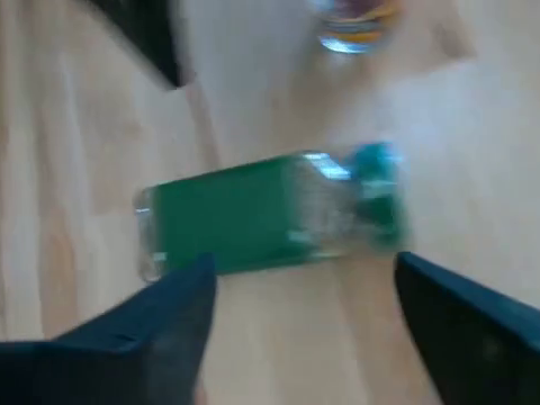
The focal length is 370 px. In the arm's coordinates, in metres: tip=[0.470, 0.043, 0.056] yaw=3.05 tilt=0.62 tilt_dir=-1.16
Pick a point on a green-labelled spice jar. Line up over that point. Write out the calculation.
Green-labelled spice jar: pixel (267, 226)
Spot straight below the gripper: (340, 266)
Offset right in the picture ~ -0.022 m
Offset up in the picture ~ 0.015 m
Picture right, in the arm's axes = (cos(yaw), sin(yaw)) = (cos(3.05), sin(3.05)) = (-0.996, 0.091)
Picture up, in the arm's axes = (-sin(yaw), cos(yaw)) = (-0.091, -0.996)
Move = offset right * picture right + offset up * picture up = -0.022 * (-0.996, 0.091) + 0.015 * (-0.091, -0.996) = (0.021, -0.017) m
New position = tip + move = (0.470, 0.043) + (0.021, -0.017) = (0.491, 0.026) m
Distance to move = sqrt(0.021**2 + (-0.017)**2) = 0.027 m
Lined up before moving (within 0.02 m)? 0.027 >= 0.02, so no
